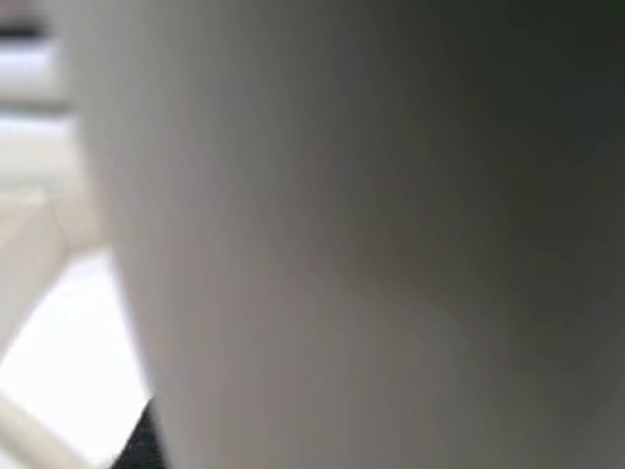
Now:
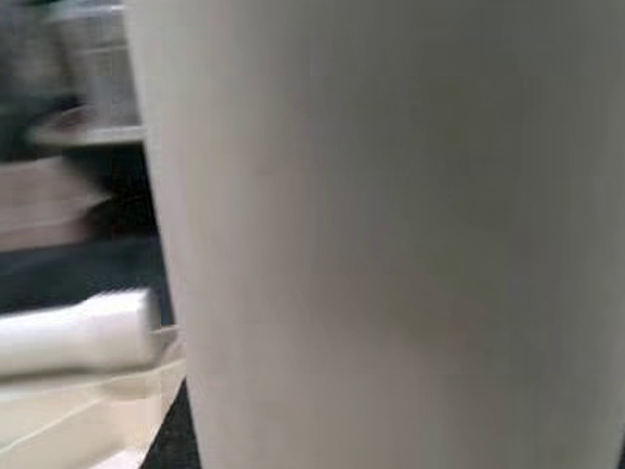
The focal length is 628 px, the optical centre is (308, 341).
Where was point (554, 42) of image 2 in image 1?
out of view
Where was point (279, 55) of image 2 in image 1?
out of view
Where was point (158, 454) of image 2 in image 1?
on the gripper
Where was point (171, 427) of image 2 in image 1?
on the gripper
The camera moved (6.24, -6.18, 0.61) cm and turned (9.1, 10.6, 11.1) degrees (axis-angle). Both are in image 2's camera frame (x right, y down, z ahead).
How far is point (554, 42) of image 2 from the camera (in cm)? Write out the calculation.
Same point in image 1: out of view, so can't triangulate
Estimated depth ≈ 3.9 cm
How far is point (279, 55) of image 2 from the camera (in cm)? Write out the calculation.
Same point in image 1: out of view, so can't triangulate
Estimated depth ≈ 4.0 cm
